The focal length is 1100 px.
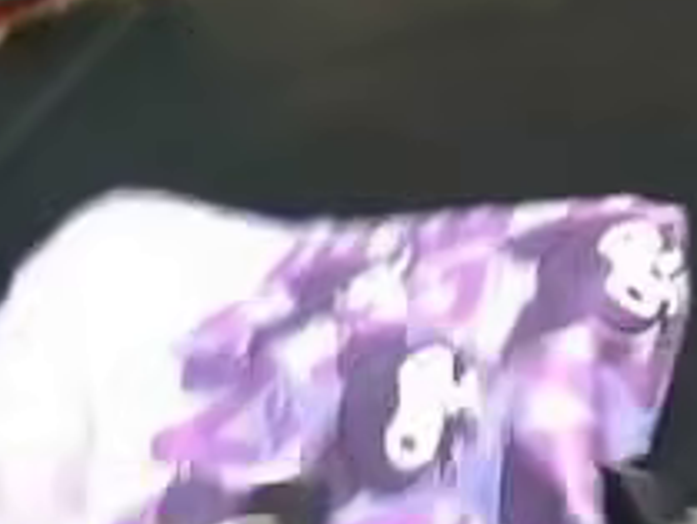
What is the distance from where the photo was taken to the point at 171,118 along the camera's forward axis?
564mm

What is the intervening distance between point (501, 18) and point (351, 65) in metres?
0.08

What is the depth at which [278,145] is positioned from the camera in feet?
1.56

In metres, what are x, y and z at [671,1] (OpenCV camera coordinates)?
(0.120, -0.096, 0.397)

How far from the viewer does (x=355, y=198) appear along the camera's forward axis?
0.41m

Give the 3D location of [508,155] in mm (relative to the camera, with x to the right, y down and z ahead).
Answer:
(55, -37, 375)

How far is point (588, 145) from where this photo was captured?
355 mm

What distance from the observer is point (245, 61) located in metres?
0.57

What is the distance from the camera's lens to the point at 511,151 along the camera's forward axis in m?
0.38

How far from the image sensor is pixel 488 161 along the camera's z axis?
37.8cm

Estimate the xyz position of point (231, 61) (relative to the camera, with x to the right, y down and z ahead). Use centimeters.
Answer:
(-6.0, -10.5, 57.7)

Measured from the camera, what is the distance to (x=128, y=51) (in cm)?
68.4

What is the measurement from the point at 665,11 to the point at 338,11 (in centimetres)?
20.6

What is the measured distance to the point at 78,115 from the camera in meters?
0.64
